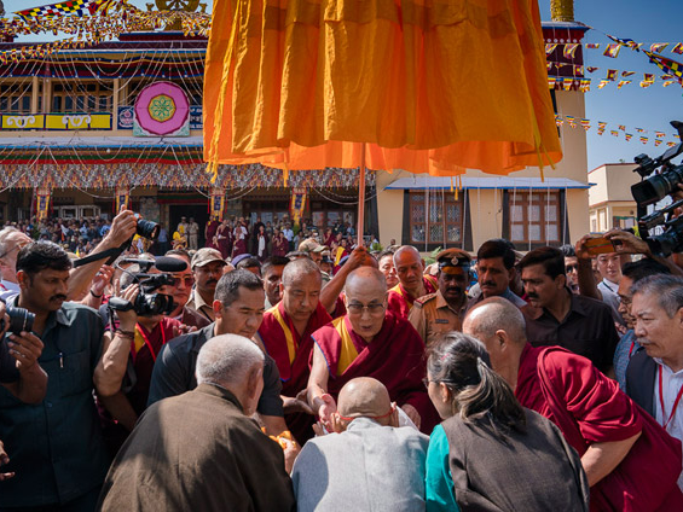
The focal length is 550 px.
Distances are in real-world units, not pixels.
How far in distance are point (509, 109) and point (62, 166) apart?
18.2 metres

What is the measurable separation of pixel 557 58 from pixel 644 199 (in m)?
15.7

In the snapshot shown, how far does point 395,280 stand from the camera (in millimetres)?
5765

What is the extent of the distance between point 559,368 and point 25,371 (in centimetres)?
227

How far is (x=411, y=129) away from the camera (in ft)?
7.68

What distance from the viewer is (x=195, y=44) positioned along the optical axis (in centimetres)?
1700

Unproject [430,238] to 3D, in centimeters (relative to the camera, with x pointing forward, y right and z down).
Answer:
(1746, 283, -55)

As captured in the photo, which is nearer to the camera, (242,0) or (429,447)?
(429,447)

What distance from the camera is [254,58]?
2.48 m

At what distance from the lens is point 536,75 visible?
2552 millimetres

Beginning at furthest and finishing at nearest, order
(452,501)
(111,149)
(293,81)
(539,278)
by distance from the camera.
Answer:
(111,149) → (539,278) → (293,81) → (452,501)

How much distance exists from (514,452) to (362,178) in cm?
204

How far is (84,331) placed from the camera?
2780 millimetres

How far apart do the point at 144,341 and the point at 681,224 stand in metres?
3.00

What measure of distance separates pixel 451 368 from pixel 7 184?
1930 cm

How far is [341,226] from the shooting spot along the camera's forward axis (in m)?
17.5

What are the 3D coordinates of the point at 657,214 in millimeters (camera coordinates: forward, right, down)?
(2947, 1697, -224)

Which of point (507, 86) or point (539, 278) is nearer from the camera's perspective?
point (507, 86)

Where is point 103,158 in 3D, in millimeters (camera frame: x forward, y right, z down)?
(17502, -7475, -3056)

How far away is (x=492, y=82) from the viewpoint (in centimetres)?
230

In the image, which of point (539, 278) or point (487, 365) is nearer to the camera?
point (487, 365)

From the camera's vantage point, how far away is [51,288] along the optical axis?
270cm

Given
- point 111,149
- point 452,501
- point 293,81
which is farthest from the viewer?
point 111,149
